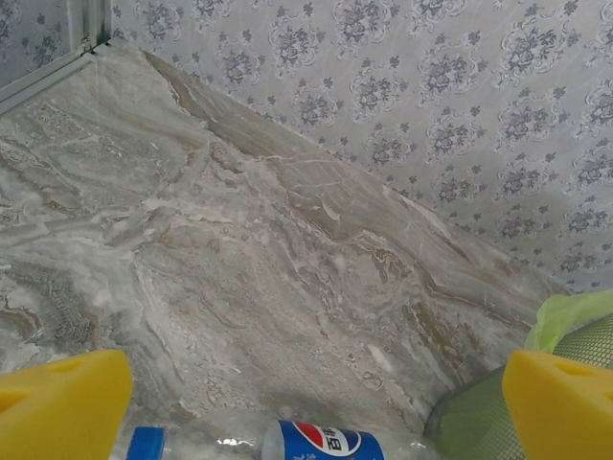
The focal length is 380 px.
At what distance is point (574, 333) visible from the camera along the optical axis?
24.0 centimetres

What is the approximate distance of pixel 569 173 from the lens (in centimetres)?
48.0

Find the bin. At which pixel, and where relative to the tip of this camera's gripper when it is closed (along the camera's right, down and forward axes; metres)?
(577, 334), offset (0.170, 0.032, 0.147)

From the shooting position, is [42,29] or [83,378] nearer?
[83,378]

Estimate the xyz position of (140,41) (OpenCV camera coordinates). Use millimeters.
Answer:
(-235, -260, 513)

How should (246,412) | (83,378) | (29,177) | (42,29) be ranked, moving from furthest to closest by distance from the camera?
(42,29)
(29,177)
(246,412)
(83,378)

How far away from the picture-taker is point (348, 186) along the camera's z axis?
0.507m

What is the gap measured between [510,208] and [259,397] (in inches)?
17.22

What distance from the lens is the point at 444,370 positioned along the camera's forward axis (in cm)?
40.0

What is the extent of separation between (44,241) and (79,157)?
3.88 inches

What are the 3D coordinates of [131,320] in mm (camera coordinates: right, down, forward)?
(-146, 73, 303)

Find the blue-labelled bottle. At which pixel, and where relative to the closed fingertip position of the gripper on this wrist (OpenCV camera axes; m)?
(321, 444), offset (0.006, 0.112, 0.164)

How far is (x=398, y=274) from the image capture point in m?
0.453

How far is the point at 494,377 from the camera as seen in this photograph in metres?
0.320

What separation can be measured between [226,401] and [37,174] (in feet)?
0.865

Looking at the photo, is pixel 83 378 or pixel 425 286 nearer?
pixel 83 378

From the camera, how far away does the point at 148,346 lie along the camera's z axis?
297 millimetres

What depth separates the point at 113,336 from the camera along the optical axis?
0.953ft

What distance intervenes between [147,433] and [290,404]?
0.399 feet
